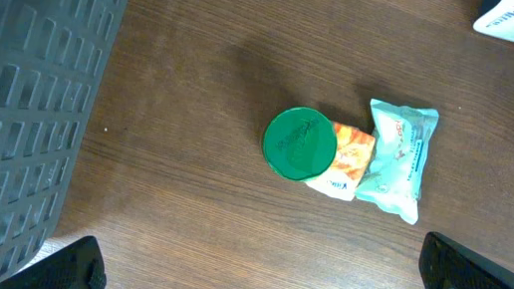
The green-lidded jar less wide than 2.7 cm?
no
